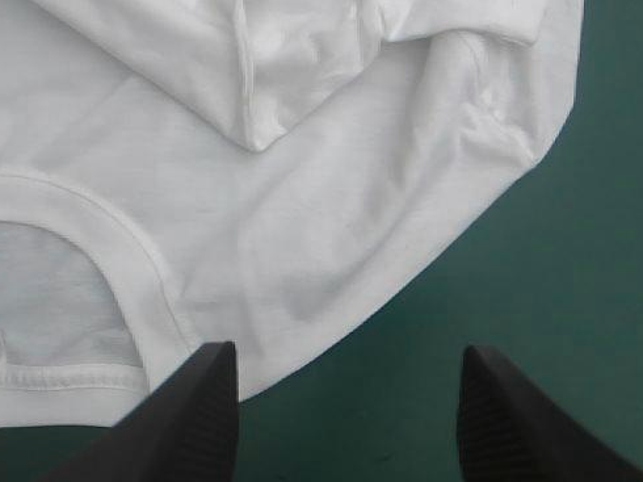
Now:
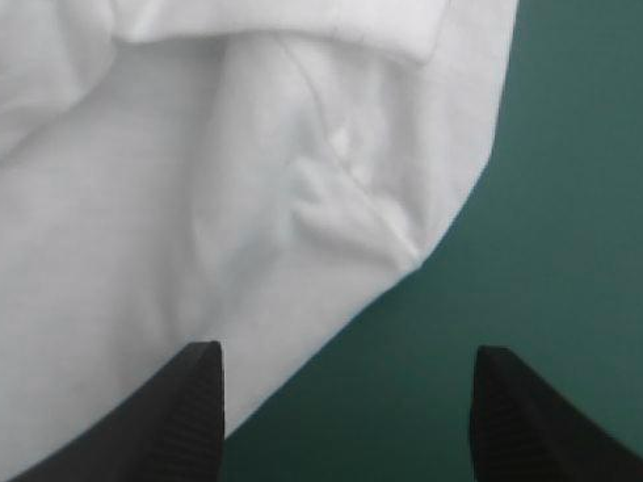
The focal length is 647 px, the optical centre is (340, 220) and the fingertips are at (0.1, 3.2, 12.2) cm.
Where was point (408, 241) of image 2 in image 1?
[528, 149]
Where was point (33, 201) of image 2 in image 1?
[326, 133]
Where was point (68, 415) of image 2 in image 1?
[344, 237]
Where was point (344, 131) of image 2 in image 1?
[489, 91]
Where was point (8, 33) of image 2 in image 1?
[335, 39]
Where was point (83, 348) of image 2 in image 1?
[350, 207]
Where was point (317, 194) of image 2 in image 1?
[474, 124]
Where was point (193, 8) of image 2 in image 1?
[420, 23]
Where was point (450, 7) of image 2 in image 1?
[545, 20]
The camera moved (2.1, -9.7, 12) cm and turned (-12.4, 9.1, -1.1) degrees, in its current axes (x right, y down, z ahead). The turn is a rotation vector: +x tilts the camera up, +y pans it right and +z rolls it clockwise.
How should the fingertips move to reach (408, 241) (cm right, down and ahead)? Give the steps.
Match in image 1: (528, 149)
Lens distortion: small
Corrected for the turn = (528, 149) rotated by (12.4, -9.1, 1.1) degrees = (429, 9)
Parallax in y = 9 - 241 = -232 px
Pixels from centre = 9 - 220 = -211 px
Depth = (focal length × move down - pixels from centre × move ahead) / parallax = (647 × (-9.7) - (-211) × 12) / (-232) = (-6275.9 - (-2532)) / (-232) = -3743.9 / (-232) = 16.1 cm
Right of the camera = (x - centre x) × depth / focal length = (408 - 340) × 16.1 / 647 = 1.7 cm
Down from the camera = (y - centre y) × depth / focal length = (241 - 220) × 16.1 / 647 = 0.5 cm
From the fingertips = (right, down, depth) - fingertips = (1.7, 0.5, 16.1) - (0.1, 3.2, 12.2) = (1.6, -2.7, 3.9) cm
Between the fingers? no
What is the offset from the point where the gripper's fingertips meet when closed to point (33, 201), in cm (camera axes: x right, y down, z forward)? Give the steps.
Match in image 1: (326, 133)
Lens distortion: small
Corrected for the turn = (326, 133) rotated by (12.4, -9.1, 1.1) degrees = (221, -21)
Parallax in y = -21 - 201 = -222 px
Pixels from centre = -21 - 220 = -241 px
Depth = (focal length × move down - pixels from centre × move ahead) / parallax = (647 × (-9.7) - (-241) × 12) / (-222) = (-6275.9 - (-2892)) / (-222) = -3383.9 / (-222) = 15.2 cm
Right of the camera = (x - centre x) × depth / focal length = (33 - 340) × 15.2 / 647 = -7.2 cm
Down from the camera = (y - centre y) × depth / focal length = (201 - 220) × 15.2 / 647 = -0.4 cm
From the fingertips = (right, down, depth) - fingertips = (-7.2, -0.4, 15.2) - (0.1, 3.2, 12.2) = (-7.3, -3.6, 3.0) cm
Between the fingers? no
